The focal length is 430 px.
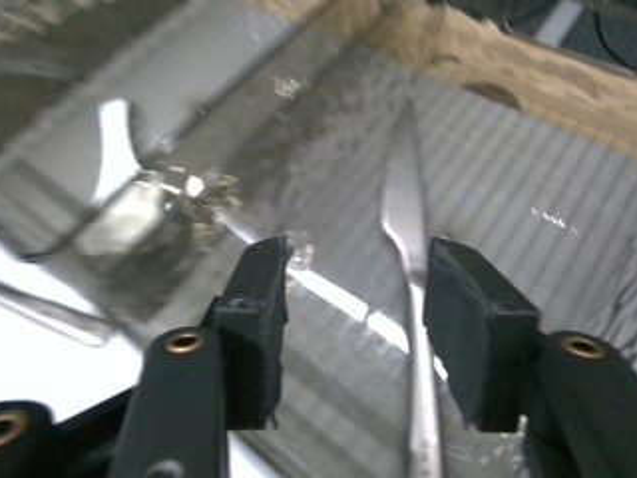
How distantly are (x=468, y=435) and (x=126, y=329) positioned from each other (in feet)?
0.54

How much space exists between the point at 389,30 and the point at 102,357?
0.857ft

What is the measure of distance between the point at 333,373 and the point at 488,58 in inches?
8.36

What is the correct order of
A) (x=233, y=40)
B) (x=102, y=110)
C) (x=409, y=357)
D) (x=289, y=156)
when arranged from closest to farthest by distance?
(x=409, y=357) < (x=289, y=156) < (x=102, y=110) < (x=233, y=40)

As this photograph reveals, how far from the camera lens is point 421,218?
230mm

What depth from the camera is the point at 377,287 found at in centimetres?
21.5

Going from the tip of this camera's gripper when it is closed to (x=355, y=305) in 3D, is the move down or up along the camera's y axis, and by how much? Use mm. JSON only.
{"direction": "down", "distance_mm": 24}

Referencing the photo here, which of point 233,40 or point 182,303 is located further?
point 233,40

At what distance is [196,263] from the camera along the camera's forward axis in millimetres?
227

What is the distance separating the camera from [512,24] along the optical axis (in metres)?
0.26

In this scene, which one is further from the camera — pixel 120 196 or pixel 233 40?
pixel 233 40

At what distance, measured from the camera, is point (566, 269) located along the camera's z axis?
8.32 inches

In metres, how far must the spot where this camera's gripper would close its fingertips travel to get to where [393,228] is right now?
0.12

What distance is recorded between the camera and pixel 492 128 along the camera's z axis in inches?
10.05

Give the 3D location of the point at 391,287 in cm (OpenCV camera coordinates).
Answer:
(3.6, 2.4, 21.4)

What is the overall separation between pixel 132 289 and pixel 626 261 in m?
0.23

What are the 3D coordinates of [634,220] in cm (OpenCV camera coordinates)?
(16.1, -1.0, 22.1)

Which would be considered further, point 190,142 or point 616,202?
point 616,202

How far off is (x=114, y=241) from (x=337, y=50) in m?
0.16

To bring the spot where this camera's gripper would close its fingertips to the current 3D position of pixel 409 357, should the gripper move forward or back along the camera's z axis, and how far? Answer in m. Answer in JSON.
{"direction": "forward", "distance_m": 0.085}

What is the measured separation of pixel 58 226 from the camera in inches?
9.68

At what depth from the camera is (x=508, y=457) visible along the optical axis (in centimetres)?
17.5

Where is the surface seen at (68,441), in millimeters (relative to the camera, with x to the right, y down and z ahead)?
(-36, 29, 61)

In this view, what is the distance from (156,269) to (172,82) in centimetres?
15.7

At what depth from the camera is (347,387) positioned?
7.64 inches

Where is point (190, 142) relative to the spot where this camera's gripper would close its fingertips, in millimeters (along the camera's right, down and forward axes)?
(-60, -48, 63)

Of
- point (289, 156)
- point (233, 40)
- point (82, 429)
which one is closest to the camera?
point (82, 429)
